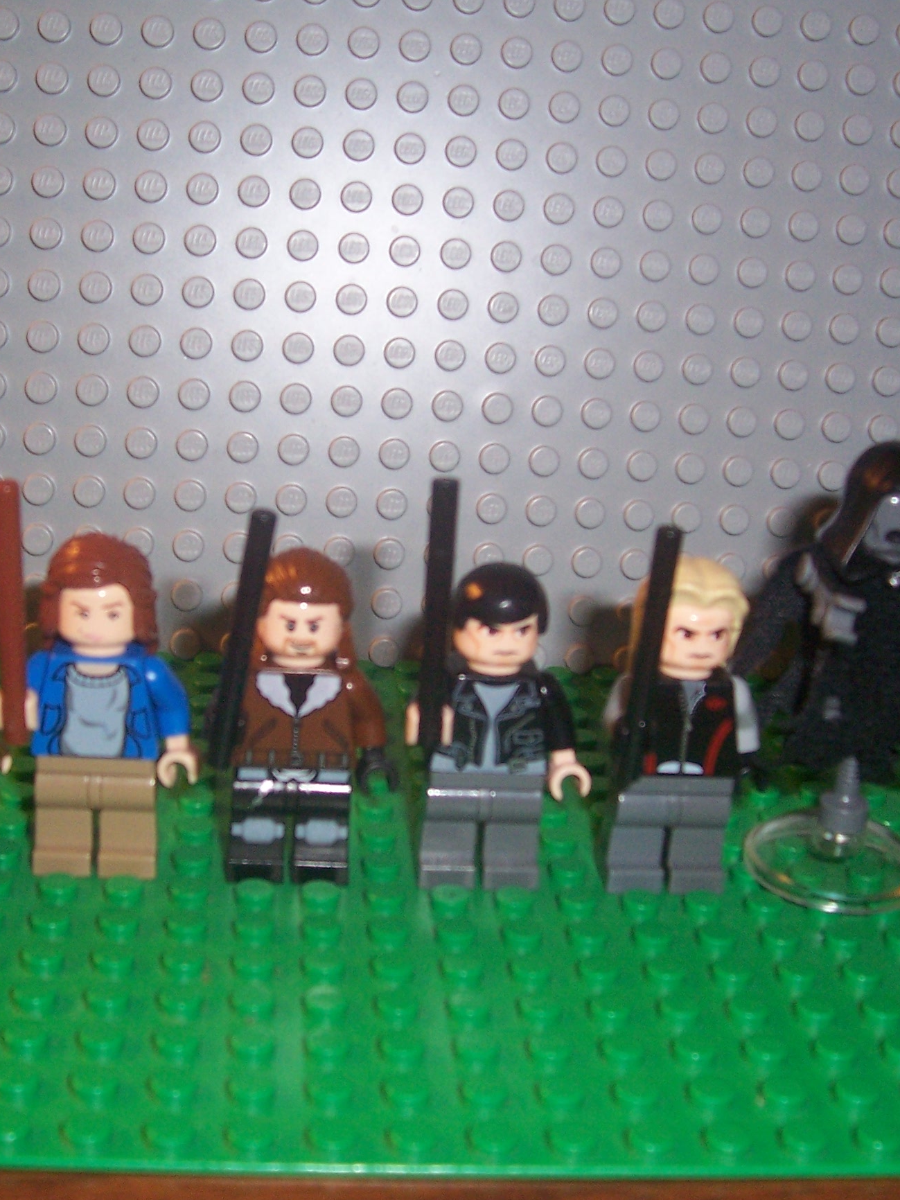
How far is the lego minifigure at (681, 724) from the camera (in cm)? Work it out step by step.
Opposite edges: (711, 559), (621, 892)
Real span ≈ 4.3 cm
Span in the image = sqrt((711 - 621)^2 + (892 - 559)^2) = 345 px
Focal length ≈ 1740 px
Distance from the camera = focal length * real span / span in the image = 1740 * 4.3 / 345 = 21.7 cm
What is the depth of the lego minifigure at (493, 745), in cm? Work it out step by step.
Opposite edges: (526, 569), (487, 887)
Real span ≈ 4.0 cm
Span in the image = sqrt((526 - 487)^2 + (887 - 569)^2) = 320 px
Distance from the camera = focal length * real span / span in the image = 1740 * 4.0 / 320 = 21.8 cm
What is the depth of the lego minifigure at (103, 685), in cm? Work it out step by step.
Opposite edges: (103, 533), (117, 874)
Real span ≈ 4.2 cm
Span in the image = sqrt((117 - 103)^2 + (874 - 533)^2) = 341 px
Distance from the camera = focal length * real span / span in the image = 1740 * 4.2 / 341 = 21.4 cm
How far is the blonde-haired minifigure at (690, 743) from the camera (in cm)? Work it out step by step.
Opposite edges: (732, 573), (651, 890)
Real span ≈ 4.1 cm
Span in the image = sqrt((732 - 651)^2 + (890 - 573)^2) = 327 px
Distance from the camera = focal length * real span / span in the image = 1740 * 4.1 / 327 = 21.8 cm
